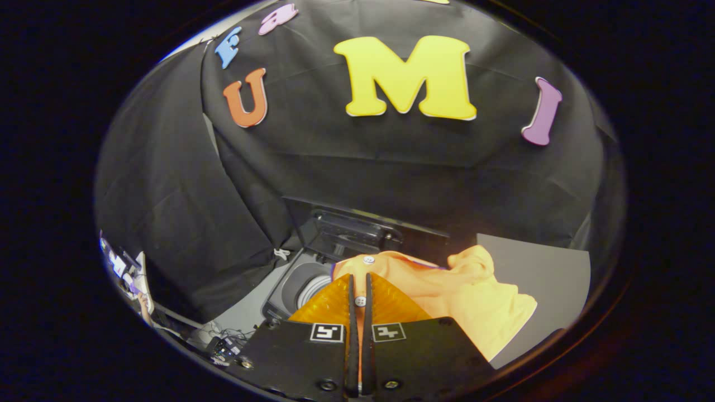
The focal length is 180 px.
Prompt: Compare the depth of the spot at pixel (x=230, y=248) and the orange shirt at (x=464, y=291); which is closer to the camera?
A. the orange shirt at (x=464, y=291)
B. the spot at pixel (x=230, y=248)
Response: A. the orange shirt at (x=464, y=291)

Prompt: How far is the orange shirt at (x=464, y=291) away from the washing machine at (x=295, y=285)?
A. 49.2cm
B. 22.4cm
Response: A. 49.2cm

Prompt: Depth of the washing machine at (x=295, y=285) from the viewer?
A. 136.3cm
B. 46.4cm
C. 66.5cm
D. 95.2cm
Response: B. 46.4cm

